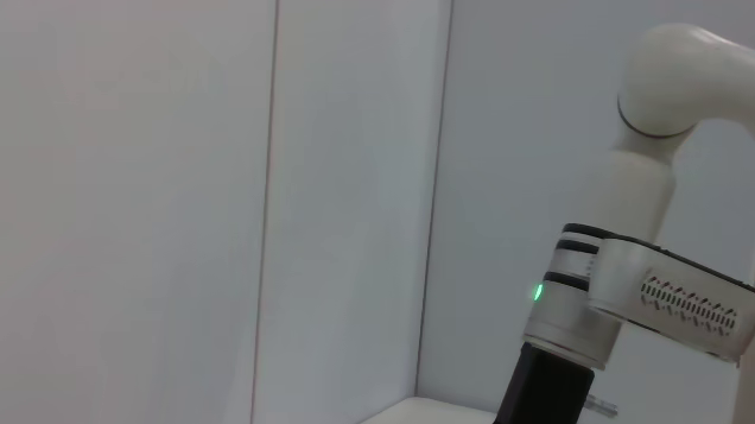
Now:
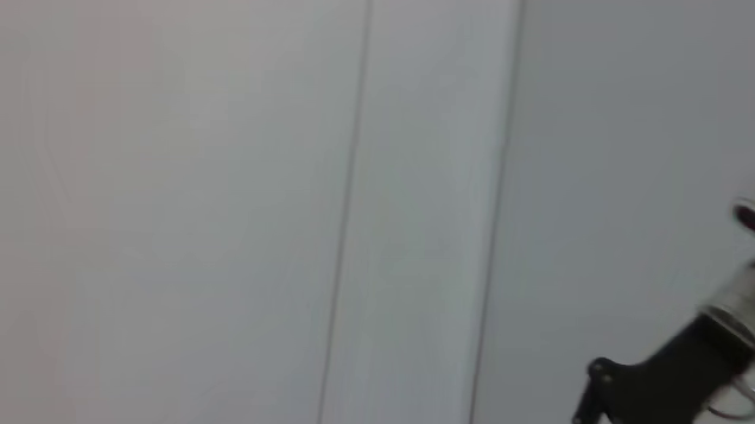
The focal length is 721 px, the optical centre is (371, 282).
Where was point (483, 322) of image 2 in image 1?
[436, 184]
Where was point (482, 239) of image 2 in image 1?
[432, 94]
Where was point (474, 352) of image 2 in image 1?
[427, 215]
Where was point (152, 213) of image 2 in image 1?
[39, 33]
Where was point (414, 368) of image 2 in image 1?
[364, 230]
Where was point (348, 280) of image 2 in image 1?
[284, 130]
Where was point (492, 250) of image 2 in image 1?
[443, 106]
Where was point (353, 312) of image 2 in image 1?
[291, 166]
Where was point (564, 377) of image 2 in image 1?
[518, 235]
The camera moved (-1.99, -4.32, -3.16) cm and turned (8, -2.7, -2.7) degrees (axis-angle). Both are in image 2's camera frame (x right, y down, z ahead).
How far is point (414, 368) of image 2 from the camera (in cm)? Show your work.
Same point in image 1: (364, 230)
Lens distortion: small
With the camera's turn undone = (364, 230) rotated by (-8, 2.7, 2.7) degrees = (398, 331)
Shift in y = 331 - 368 = -37 px
Pixels from centre = 331 - 282 = 49 px
Depth = (focal length * move down - pixels from centre * move ahead) / shift = (721 * (-4.32) - 49 * (-3.16)) / (-37) = (-3114.72 - (-154.84)) / (-37) = -2959.88 / (-37) = 80.0 cm
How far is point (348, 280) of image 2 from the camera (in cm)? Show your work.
Same point in image 1: (284, 130)
Lens distortion: small
With the camera's turn undone = (284, 130) rotated by (-8, 2.7, 2.7) degrees = (324, 230)
Shift in y = 230 - 280 = -50 px
Pixels from centre = 230 - 282 = -52 px
Depth = (focal length * move down - pixels from centre * move ahead) / shift = (721 * (-4.32) - (-52) * (-3.16)) / (-50) = (-3114.72 - 164.32) / (-50) = -3279.04 / (-50) = 65.6 cm
